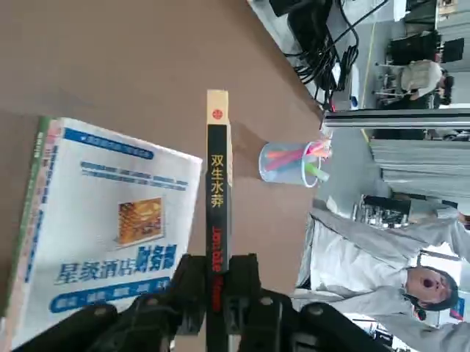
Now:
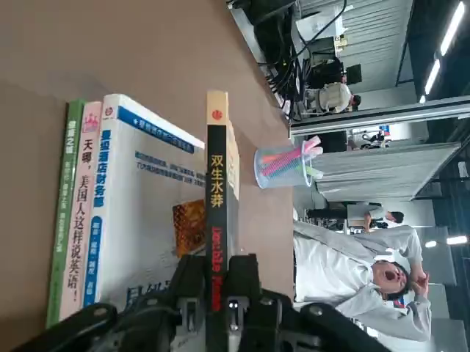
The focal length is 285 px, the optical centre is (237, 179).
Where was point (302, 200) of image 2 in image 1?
[360, 185]
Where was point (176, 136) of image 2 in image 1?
[131, 146]
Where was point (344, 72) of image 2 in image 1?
[440, 48]
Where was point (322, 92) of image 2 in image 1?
[405, 71]
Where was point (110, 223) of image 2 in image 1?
[50, 217]
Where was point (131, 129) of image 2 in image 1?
[78, 144]
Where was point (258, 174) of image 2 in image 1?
[262, 168]
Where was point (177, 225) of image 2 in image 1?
[123, 219]
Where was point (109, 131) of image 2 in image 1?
[57, 147]
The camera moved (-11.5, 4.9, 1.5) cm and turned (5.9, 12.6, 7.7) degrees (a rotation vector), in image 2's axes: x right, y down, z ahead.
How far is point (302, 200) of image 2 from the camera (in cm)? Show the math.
In image 1: (360, 185)
Lens distortion: small
Corrected for the turn = (360, 185) rotated by (-5.9, -12.6, -7.7) degrees = (293, 202)
Disparity in x = 293 − 302 = -9 px, too small to triangulate
Depth ≈ 513.7 cm
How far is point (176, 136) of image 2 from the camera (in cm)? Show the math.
In image 1: (131, 146)
Lens distortion: small
Corrected for the turn = (131, 146) rotated by (-5.9, -12.6, -7.7) degrees = (51, 194)
Disparity in x = 51 − 176 = -125 px
Pixels from centre = 51 − 237 = -186 px
Depth = (focal length × move right − pixels from centre × move ahead) / disparity = (285 × (-11.5) − (-186) × 1.5) / (-125) = (-3277.5 − (-279)) / (-125) = -2998.5 / (-125) = 24.0 cm
